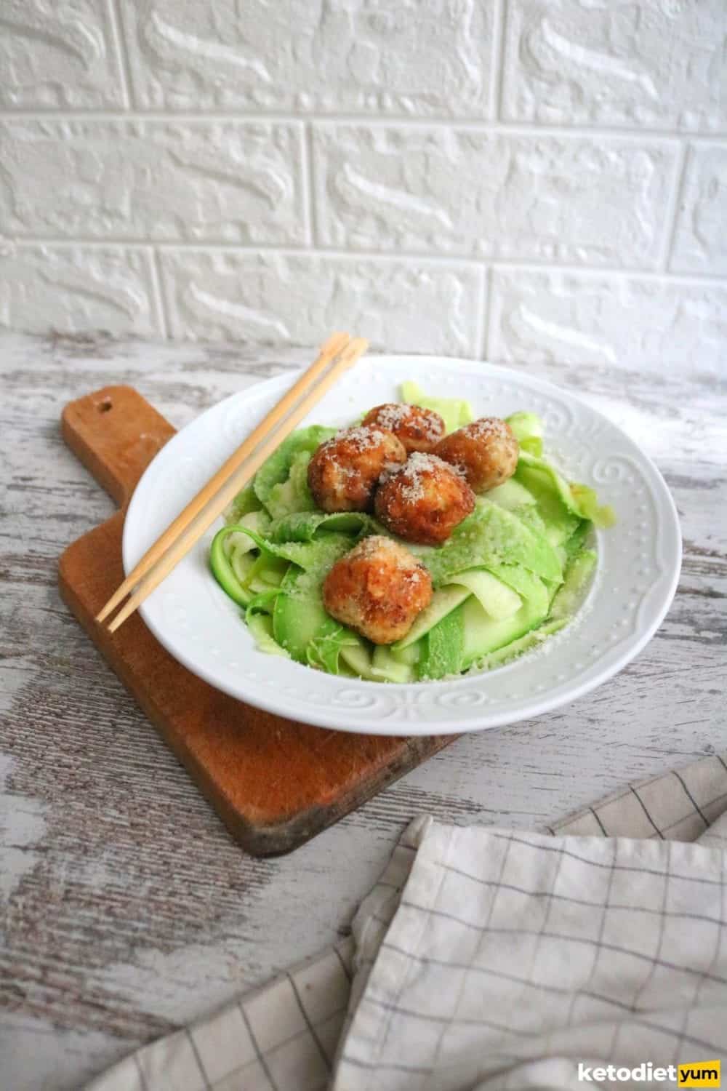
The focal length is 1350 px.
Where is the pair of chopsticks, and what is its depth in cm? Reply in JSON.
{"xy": [233, 475], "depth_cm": 72.3}
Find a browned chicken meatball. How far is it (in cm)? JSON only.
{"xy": [377, 589], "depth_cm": 62.4}
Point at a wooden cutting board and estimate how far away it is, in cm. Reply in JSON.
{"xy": [183, 707], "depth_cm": 65.3}
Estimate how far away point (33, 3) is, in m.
0.88
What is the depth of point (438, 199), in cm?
93.2
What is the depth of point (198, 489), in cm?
72.6
